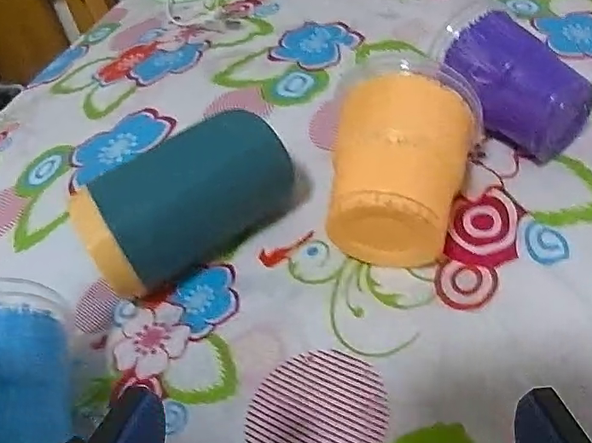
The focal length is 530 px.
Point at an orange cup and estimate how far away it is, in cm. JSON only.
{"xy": [411, 116], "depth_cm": 22.3}
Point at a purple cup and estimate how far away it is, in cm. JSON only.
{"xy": [535, 100], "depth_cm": 25.0}
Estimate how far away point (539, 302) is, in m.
0.223
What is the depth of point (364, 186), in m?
0.215
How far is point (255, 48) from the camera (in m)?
0.416
